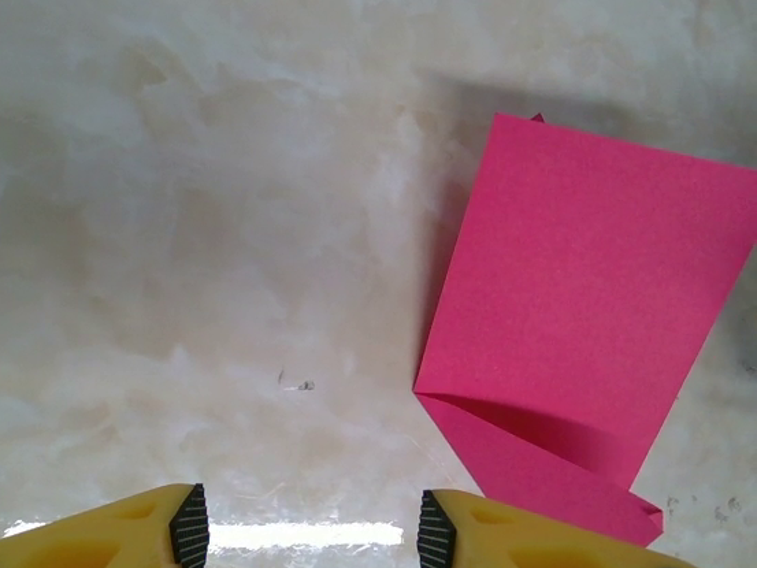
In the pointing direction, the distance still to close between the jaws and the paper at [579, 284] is 10.1 centimeters.
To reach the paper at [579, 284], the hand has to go right.
